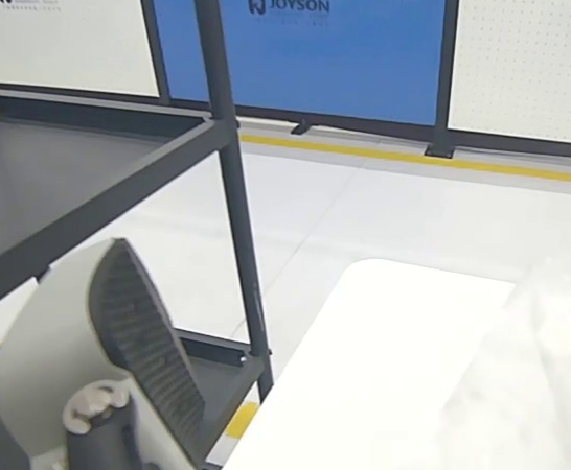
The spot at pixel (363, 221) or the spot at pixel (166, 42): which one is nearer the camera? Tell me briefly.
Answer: The spot at pixel (363, 221), it seems.
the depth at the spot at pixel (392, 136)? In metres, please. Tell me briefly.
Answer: Approximately 2.43 meters.
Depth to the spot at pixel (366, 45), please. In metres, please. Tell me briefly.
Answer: The camera is 2.29 meters from the spot at pixel (366, 45).
